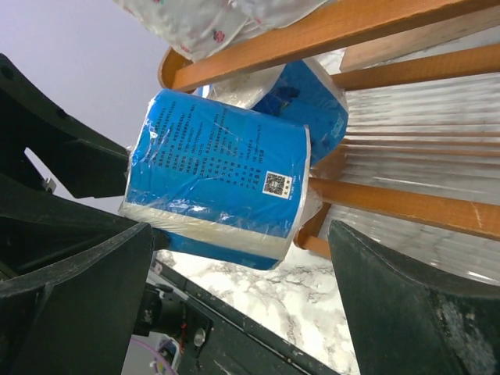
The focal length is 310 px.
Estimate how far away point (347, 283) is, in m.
0.119
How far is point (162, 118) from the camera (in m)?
0.173
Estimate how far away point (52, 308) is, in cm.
7.5
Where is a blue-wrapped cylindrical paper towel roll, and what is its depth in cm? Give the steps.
Position in the image: (219, 171)
Edge pixels: (130, 160), (304, 200)
Size in pixels = √((304 − 130)² + (200 − 160)²) = 179 px
Real size ≈ 9.7 cm
Depth = focal length × real size / size in pixels = 310 × 9.7 / 179 = 16.8 cm
